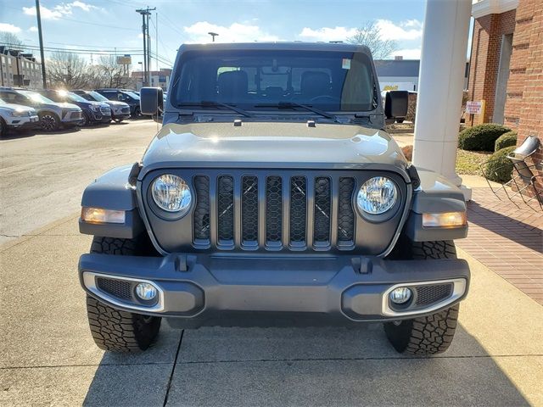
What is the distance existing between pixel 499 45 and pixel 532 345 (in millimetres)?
15269

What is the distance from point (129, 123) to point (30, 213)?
20216 millimetres

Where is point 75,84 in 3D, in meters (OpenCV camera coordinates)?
(-25.26, -15.40, 61.53)

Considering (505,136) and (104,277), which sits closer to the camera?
(104,277)

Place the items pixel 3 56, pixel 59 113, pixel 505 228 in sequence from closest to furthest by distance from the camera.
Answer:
pixel 505 228 < pixel 59 113 < pixel 3 56

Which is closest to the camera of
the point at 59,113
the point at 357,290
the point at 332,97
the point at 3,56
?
the point at 357,290

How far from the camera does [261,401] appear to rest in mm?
2658

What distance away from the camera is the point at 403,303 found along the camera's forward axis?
2500mm

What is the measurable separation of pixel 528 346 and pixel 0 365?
3450mm

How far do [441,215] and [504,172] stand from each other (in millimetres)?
6784

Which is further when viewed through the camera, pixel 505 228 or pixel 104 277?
pixel 505 228

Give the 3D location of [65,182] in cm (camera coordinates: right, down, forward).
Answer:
(-390, -39, 902)

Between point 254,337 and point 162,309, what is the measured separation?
1.10m

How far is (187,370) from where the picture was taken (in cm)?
295

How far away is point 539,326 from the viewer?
11.5ft

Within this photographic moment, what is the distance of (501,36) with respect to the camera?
51.7 ft

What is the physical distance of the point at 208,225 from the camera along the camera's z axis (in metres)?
2.57

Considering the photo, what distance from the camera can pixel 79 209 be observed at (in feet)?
23.2

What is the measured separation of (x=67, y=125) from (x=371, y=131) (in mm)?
19242

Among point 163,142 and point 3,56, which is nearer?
point 163,142

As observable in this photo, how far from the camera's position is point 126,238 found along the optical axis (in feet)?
8.60

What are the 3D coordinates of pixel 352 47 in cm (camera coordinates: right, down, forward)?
(66, -127, 388)

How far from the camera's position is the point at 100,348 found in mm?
3029
